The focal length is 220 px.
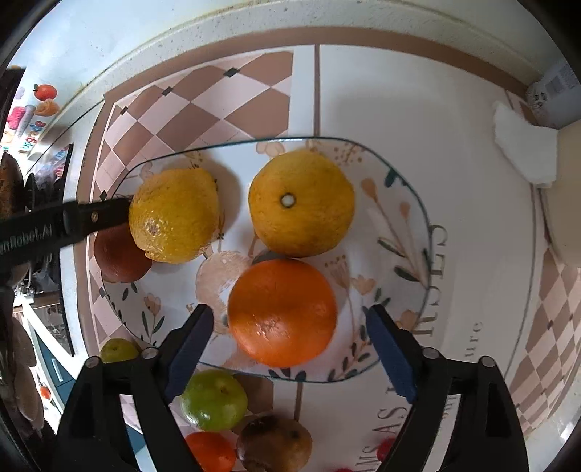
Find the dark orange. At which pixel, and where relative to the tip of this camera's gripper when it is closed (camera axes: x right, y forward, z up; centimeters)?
[122, 256], offset (-12.0, -0.1, 3.0)

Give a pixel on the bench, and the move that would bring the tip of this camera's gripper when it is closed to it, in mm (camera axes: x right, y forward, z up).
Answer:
(418, 109), offset (105, 7, 149)

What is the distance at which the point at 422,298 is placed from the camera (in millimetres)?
116

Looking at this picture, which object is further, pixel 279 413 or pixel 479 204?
pixel 279 413

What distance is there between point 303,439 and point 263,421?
39mm

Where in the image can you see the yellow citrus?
(301, 203)

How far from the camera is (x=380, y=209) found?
0.433 ft

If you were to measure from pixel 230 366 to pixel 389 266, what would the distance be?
12.9 cm

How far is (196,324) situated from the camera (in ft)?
0.305

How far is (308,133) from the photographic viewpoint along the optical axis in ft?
0.505

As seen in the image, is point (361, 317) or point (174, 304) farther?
point (174, 304)

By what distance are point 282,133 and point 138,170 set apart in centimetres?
12.8

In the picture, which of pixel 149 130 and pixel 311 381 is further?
pixel 149 130

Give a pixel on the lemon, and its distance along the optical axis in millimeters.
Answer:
(174,216), 108 millimeters

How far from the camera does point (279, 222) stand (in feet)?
0.325

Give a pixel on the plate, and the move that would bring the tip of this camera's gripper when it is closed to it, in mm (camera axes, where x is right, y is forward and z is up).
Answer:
(407, 203), offset (69, -11, 62)

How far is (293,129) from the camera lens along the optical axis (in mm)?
156

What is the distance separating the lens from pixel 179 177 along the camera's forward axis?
113 mm

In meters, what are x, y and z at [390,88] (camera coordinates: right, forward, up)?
(0.085, 0.139, 0.133)

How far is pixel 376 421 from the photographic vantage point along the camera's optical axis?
0.148m

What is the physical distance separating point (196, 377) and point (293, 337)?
0.103 meters

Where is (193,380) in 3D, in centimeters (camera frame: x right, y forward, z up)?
(-7.4, 14.0, -10.3)
